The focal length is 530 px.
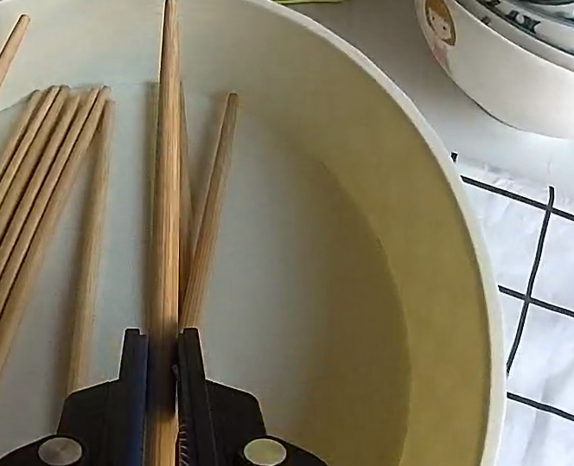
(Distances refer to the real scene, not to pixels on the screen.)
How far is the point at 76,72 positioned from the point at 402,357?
0.591ft

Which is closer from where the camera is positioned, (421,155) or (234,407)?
(234,407)

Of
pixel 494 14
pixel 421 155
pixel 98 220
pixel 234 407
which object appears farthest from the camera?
pixel 98 220

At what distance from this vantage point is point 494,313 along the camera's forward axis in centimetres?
12.5

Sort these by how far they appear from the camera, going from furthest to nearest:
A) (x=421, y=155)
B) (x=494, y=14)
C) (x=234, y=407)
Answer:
(x=494, y=14) → (x=421, y=155) → (x=234, y=407)

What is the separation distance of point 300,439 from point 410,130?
4.01 inches

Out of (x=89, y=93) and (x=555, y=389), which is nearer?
(x=555, y=389)

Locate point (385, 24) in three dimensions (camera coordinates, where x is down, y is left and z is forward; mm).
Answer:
(-115, -60, 282)

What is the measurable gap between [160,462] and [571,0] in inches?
7.15

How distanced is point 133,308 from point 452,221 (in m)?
0.114

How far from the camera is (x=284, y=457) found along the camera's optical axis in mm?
79

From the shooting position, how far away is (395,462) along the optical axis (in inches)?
6.39

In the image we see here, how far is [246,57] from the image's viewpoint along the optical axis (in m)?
0.192

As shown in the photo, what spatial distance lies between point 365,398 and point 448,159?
0.082 m

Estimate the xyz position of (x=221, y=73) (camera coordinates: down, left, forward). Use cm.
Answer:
(-6.4, 2.5, 20.6)

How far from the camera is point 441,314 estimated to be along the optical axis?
0.153 m

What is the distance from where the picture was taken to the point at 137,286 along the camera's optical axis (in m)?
0.189

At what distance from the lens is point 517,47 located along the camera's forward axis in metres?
0.173

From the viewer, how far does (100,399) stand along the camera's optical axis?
0.299 ft

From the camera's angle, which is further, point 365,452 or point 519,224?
point 519,224

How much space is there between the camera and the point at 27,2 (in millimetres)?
187

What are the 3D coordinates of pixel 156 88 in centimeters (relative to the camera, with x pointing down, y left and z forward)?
(-6.4, 5.6, 22.5)

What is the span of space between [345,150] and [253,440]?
125mm
